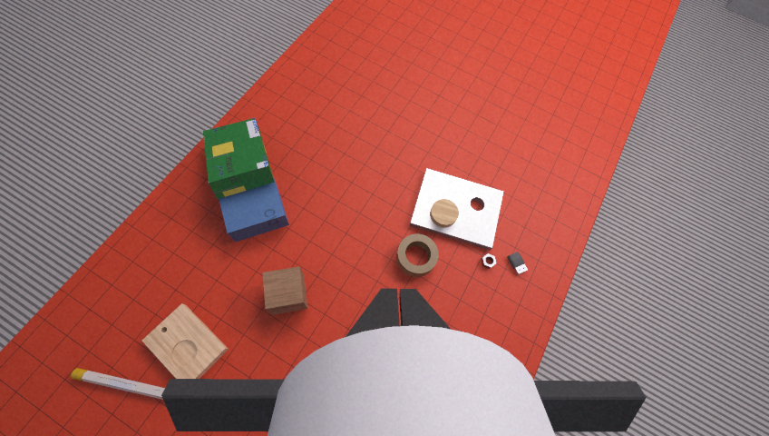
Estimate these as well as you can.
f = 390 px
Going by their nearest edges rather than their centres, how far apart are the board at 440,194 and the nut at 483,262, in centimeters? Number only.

0.8

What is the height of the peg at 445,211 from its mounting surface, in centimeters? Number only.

1.0

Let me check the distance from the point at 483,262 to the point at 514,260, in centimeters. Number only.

4.1

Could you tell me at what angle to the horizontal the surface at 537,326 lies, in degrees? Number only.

0

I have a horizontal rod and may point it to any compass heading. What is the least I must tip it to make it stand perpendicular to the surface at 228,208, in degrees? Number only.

90

